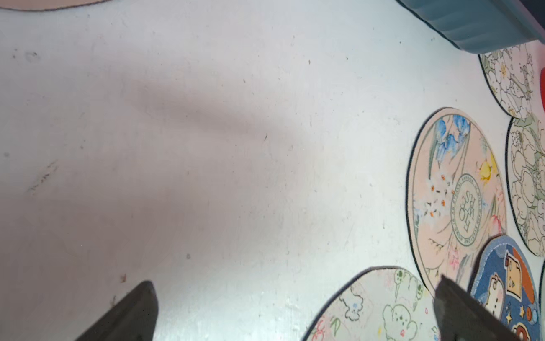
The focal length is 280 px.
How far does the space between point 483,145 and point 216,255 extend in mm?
299

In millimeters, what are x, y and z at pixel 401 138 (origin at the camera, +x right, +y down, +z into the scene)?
(105, -25, 219)

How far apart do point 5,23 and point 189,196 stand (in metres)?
0.09

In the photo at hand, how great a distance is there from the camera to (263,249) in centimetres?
15.5

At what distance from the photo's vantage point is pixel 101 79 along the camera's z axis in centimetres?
12.0

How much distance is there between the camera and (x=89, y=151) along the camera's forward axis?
118mm

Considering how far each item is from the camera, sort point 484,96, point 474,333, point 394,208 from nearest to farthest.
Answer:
point 474,333
point 394,208
point 484,96

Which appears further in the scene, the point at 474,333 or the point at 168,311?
the point at 168,311

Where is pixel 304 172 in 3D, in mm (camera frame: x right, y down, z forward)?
(20, 0, 171)

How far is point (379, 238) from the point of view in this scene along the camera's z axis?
20.1 centimetres

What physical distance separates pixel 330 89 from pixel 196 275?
5.10 inches

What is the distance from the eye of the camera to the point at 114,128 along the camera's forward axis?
123mm

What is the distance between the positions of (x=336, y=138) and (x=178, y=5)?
11.7 centimetres

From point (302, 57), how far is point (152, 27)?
0.09 meters

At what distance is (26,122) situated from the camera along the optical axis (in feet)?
0.36

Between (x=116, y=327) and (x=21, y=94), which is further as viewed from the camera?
(x=21, y=94)

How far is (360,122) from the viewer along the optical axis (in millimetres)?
196

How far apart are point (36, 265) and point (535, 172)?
1.654ft

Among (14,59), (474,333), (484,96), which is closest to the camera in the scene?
(474,333)

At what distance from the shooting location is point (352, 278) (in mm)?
188

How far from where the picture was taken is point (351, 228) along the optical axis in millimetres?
188

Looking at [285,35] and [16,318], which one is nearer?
[16,318]

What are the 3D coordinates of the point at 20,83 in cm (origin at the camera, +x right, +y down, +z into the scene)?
(-9.3, -3.1, 10.8)
